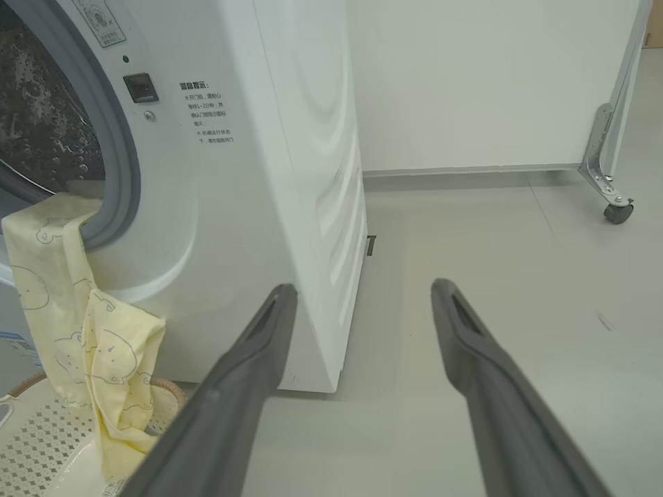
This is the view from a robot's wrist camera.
For pixel x=616, y=431 and the caster near x=617, y=210, whose distance to the camera is larger?
Answer:
the caster near x=617, y=210
Relative to pixel x=112, y=310, how far back does pixel x=527, y=256 sit?
Answer:
11.4 inches
I'd like to know the distance between the caster near x=617, y=210 and pixel x=527, y=256.
Answer:
10.3 inches
Would you say pixel x=151, y=48 or pixel x=151, y=310 is farther from the camera?
Answer:
pixel x=151, y=310
Need to know if pixel x=433, y=475 is further from the camera than pixel x=70, y=118. Return a boolean.
Answer:
false
How far is pixel x=112, y=310 to pixel x=70, y=118?
Answer:
15.1 inches
Checking: how far is pixel x=151, y=48 from pixel x=433, y=475?
Answer:
21.1 inches
